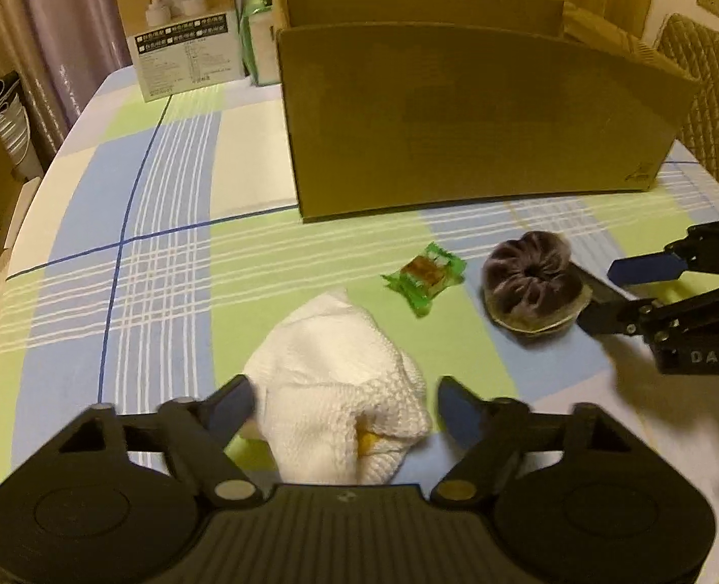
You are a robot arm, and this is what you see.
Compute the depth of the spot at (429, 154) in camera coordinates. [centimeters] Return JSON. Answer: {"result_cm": 22.2}
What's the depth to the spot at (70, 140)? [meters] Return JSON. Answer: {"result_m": 0.336}
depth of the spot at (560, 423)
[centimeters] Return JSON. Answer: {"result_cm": 8.4}
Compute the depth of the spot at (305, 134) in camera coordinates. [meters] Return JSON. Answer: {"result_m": 0.195}
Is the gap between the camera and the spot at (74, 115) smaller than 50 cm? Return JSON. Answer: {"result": false}
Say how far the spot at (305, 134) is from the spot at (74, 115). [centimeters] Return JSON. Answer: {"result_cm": 151.0}
